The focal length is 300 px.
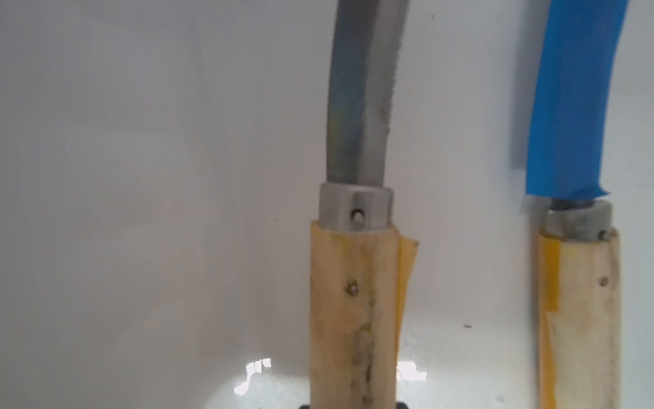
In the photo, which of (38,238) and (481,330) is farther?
(481,330)

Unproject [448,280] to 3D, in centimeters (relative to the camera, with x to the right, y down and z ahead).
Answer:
(4.3, 2.5, 10.4)

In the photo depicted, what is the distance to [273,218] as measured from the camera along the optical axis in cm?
9.5

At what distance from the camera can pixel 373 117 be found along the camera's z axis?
0.066 meters

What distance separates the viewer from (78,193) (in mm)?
87

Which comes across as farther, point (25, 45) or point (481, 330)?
point (481, 330)

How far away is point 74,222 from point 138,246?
0.017 meters

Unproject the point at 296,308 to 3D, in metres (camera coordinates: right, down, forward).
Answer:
(-0.010, 0.033, 0.100)

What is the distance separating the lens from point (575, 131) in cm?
9.0

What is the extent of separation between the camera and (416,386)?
0.108 metres

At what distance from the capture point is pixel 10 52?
8.3 cm

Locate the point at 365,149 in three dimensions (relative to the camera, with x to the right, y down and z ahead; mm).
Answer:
(9, -11, 67)

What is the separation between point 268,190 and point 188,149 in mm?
25

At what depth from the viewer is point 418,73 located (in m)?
0.095

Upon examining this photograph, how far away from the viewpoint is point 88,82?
8.5 centimetres

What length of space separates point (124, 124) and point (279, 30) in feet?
0.160

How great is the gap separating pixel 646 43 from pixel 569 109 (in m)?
0.037

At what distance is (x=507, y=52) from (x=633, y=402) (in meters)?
0.142

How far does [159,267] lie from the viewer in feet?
0.301

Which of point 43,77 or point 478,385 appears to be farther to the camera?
point 478,385

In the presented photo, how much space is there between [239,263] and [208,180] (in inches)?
1.00
